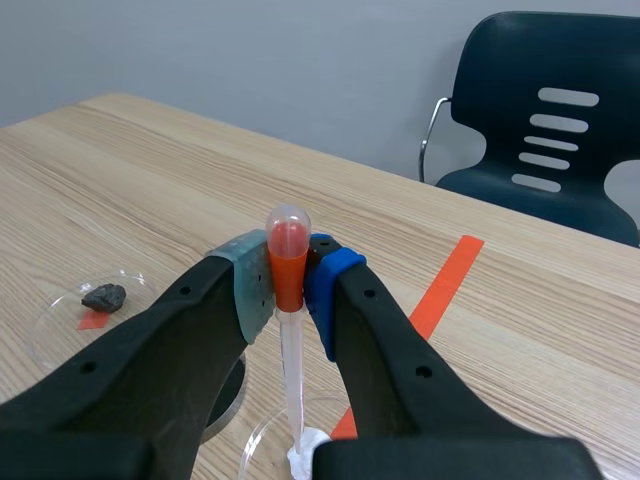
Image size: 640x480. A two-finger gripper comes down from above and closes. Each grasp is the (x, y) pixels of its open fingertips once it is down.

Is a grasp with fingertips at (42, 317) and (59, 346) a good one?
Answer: No

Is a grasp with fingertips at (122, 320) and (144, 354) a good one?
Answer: No

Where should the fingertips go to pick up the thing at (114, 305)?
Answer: [[96, 284], [107, 336]]

